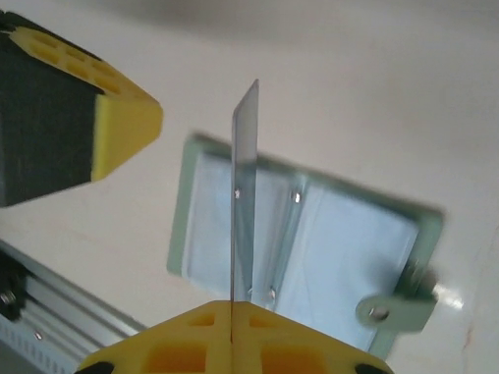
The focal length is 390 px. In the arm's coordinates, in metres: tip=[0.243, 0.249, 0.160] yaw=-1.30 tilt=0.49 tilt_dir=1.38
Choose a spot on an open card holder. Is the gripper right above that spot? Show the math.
Open card holder: pixel (328, 237)
Going straight down, the gripper lands at: (342, 183)
Gap right in the picture ~ -0.006 m
Gap up in the picture ~ -0.034 m
Picture right, in the arm's axes = (cos(yaw), sin(yaw)) = (cos(-1.30), sin(-1.30)) = (0.267, -0.964)
Picture up, in the arm's axes = (-sin(yaw), cos(yaw)) = (0.964, 0.267)
Move = gap right * picture right + gap up * picture up = -0.006 * (0.267, -0.964) + (-0.034) * (0.964, 0.267) = (-0.034, -0.003) m
Target = tip + move = (0.243, 0.249) + (-0.034, -0.003) = (0.209, 0.246) m
Distance to move = sqrt((-0.034)**2 + (-0.003)**2) = 0.034 m
Lined up (within 0.02 m)? 0.034 >= 0.02, so no
